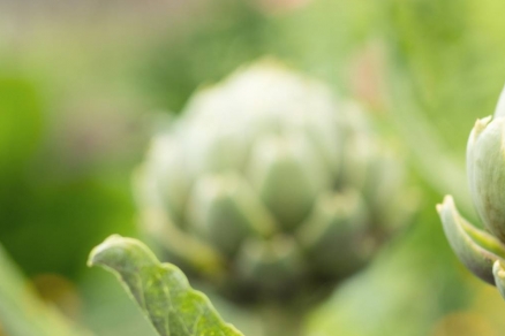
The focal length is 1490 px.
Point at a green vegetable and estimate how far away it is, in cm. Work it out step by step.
Pixel: (271, 188)
Endpoints: (137, 176), (409, 204)
Apparent size = √((409 - 137)² + (204 - 176)²) = 273 px
True size ≈ 9.8 cm
Distance = focal length × true size / apparent size = 1490 × 9.8 / 273 = 53.5 cm
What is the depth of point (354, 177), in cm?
54.8
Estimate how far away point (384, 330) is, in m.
0.671
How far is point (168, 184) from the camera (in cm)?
54.2
